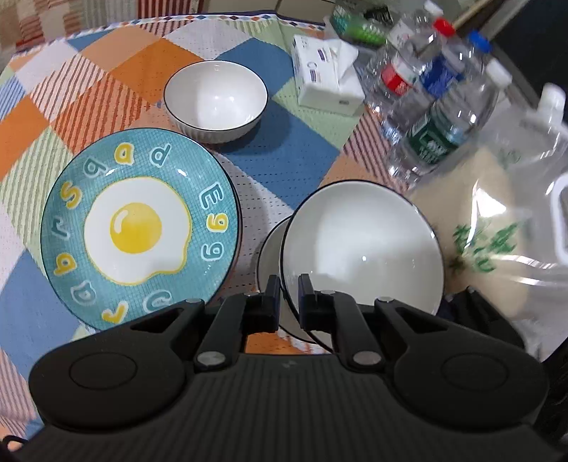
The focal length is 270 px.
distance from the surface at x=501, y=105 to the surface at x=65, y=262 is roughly 20 in
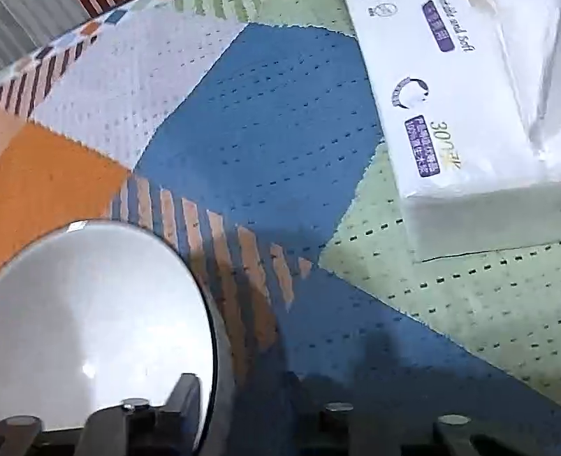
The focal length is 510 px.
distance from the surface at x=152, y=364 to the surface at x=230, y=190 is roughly 4 in
